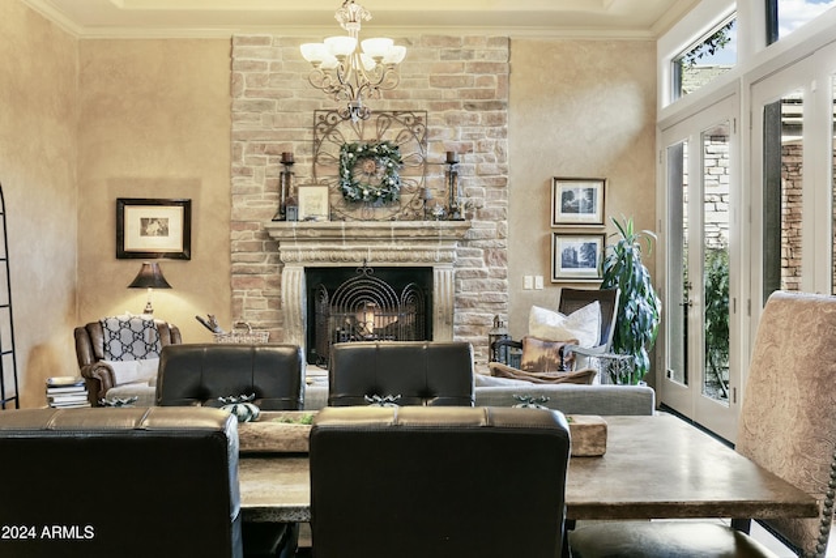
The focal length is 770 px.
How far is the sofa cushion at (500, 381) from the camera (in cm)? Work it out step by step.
Edges: (474, 382), (531, 382)
Physical size ≈ 24.4 cm
Size in the image = 531 − 474 = 57 px
Distance = focal length × physical size ÷ size in the image = 770 × 24.4 ÷ 57 = 329.6 cm
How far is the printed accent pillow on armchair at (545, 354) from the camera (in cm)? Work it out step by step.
Edges: (522, 339), (576, 344)
Physical size ≈ 33.8 cm
Size in the image = √((576 − 522)² + (344 − 339)²) = 54 px
Distance = focal length × physical size ÷ size in the image = 770 × 33.8 ÷ 54 = 482.0 cm
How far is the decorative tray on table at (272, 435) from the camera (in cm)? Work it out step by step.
Edges: (238, 430), (310, 430)
Physical size ≈ 18.8 cm
Size in the image = 310 − 238 = 72 px
Distance = focal length × physical size ÷ size in the image = 770 × 18.8 ÷ 72 = 201.1 cm
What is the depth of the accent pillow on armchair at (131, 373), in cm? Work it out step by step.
Edges: (103, 363), (159, 360)
Physical size ≈ 38.6 cm
Size in the image = √((159 − 103)² + (363 − 360)²) = 56 px
Distance = focal length × physical size ÷ size in the image = 770 × 38.6 ÷ 56 = 530.8 cm
